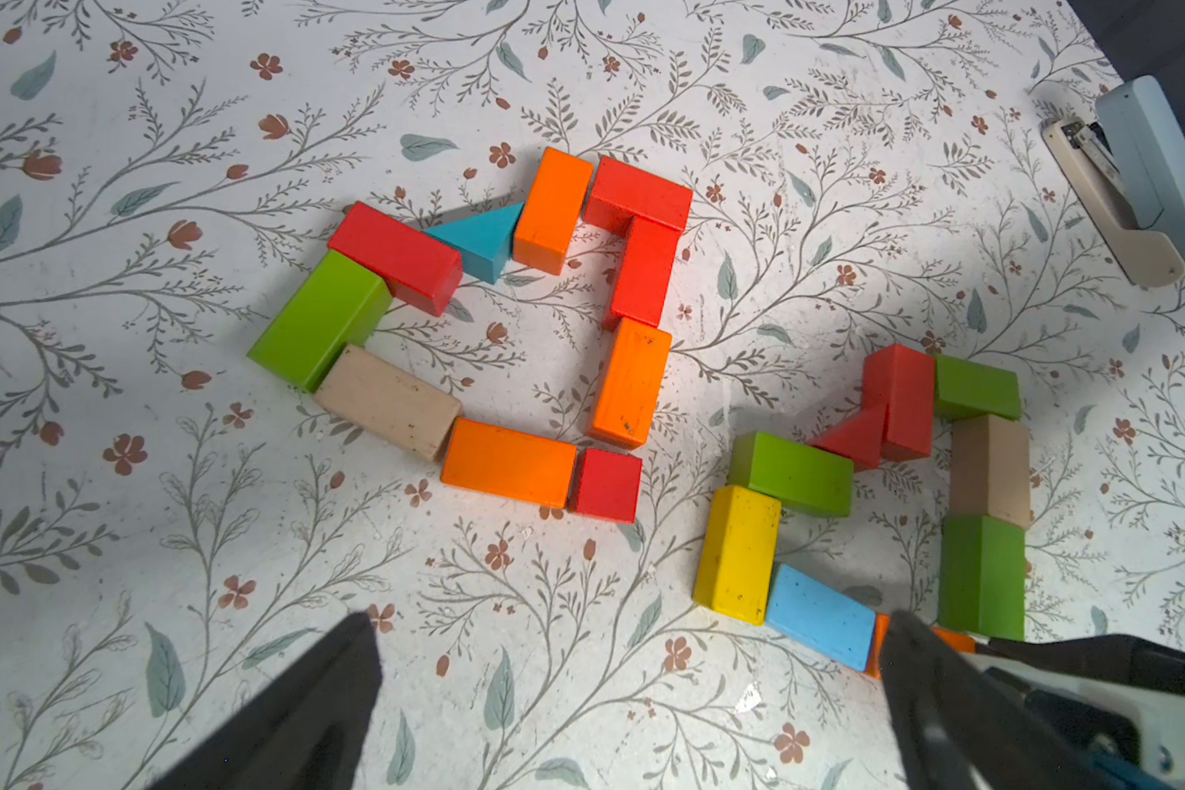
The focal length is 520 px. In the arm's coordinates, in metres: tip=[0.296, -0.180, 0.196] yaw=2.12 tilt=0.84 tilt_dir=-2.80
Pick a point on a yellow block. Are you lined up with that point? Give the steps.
Yellow block: pixel (731, 586)
Where the gripper would land if lowered vertically: (545, 578)
Gap right in the picture ≈ 0.089 m
Gap up in the picture ≈ -0.003 m
Picture right, in the arm's axes = (cos(yaw), sin(yaw)) = (cos(2.12), sin(2.12)) = (-0.522, 0.853)
Picture up, in the arm's axes = (-sin(yaw), cos(yaw)) = (-0.853, -0.522)
Move = gap right × picture right + gap up × picture up = 0.089 × (-0.522, 0.853) + (-0.003) × (-0.853, -0.522) = (-0.044, 0.077) m
New position = tip + move = (0.296, -0.180) + (-0.044, 0.077) = (0.252, -0.103) m
Length of the move = √((-0.044)² + 0.077²) = 0.089 m
Lined up (within 0.02 m)? 0.089 ≥ 0.02, so no
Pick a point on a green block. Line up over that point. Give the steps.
Green block: pixel (333, 312)
Where the gripper would land if lowered vertically: (545, 578)
Gap right in the picture ≈ -0.109 m
Gap up in the picture ≈ 0.113 m
Picture right, in the arm's axes = (cos(yaw), sin(yaw)) = (cos(2.12), sin(2.12)) = (-0.522, 0.853)
Picture up, in the arm's axes = (-sin(yaw), cos(yaw)) = (-0.853, -0.522)
Move = gap right × picture right + gap up × picture up = -0.109 × (-0.522, 0.853) + 0.113 × (-0.853, -0.522) = (-0.039, -0.152) m
New position = tip + move = (0.296, -0.180) + (-0.039, -0.152) = (0.257, -0.332) m
Length of the move = √((-0.039)² + (-0.152)²) = 0.157 m
Lined up to begin with (within 0.02 m)? 0.157 ≥ 0.02, so no
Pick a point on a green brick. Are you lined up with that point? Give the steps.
Green brick: pixel (982, 558)
Where the gripper would land if lowered vertically: (545, 578)
Gap right in the picture ≈ 0.244 m
Gap up in the picture ≈ 0.009 m
Picture right, in the arm's axes = (cos(yaw), sin(yaw)) = (cos(2.12), sin(2.12)) = (-0.522, 0.853)
Picture up, in the arm's axes = (-sin(yaw), cos(yaw)) = (-0.853, -0.522)
Move = gap right × picture right + gap up × picture up = 0.244 × (-0.522, 0.853) + 0.009 × (-0.853, -0.522) = (-0.135, 0.203) m
New position = tip + move = (0.296, -0.180) + (-0.135, 0.203) = (0.161, 0.023) m
Length of the move = √((-0.135)² + 0.203²) = 0.244 m
Lined up (within 0.02 m)? 0.244 ≥ 0.02, so no
